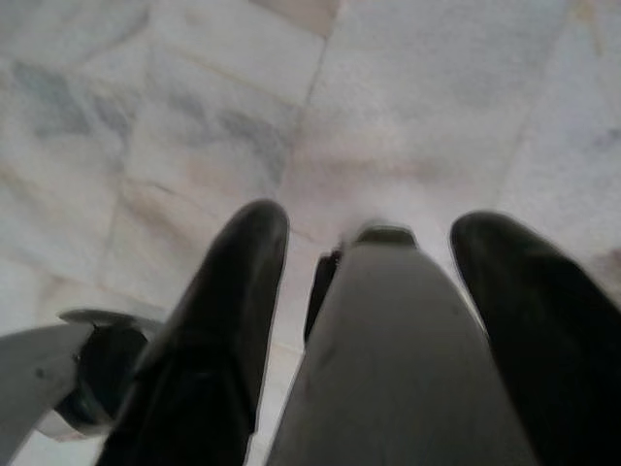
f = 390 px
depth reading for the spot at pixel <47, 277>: 70.6 cm.
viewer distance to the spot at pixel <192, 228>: 65.7 cm.
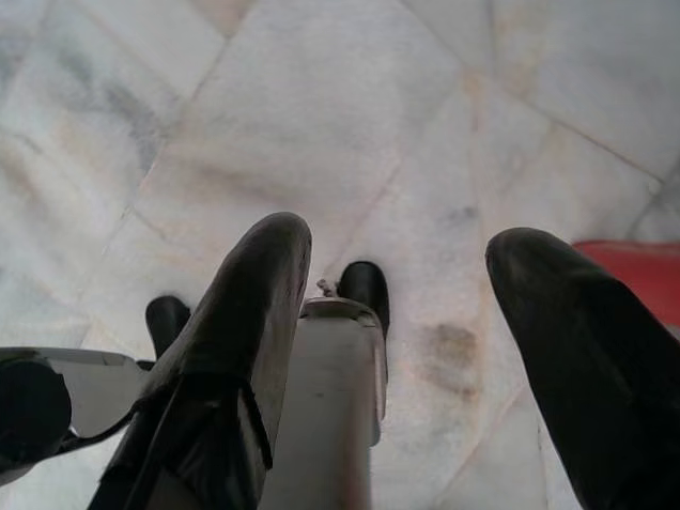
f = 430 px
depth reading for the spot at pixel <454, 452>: 63.9 cm.
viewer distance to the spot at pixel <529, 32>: 59.3 cm.
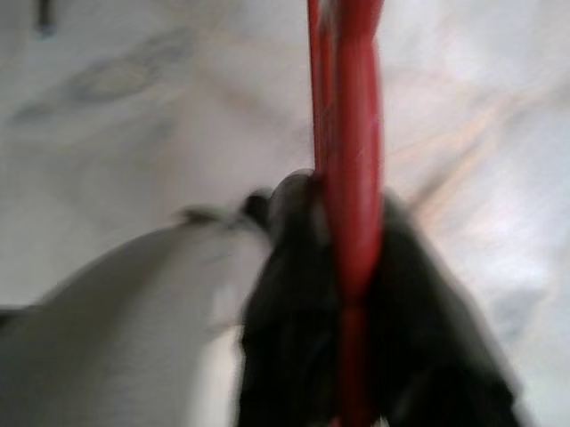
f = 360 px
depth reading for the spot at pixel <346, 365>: 6.1 cm.
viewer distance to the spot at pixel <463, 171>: 58.6 cm.
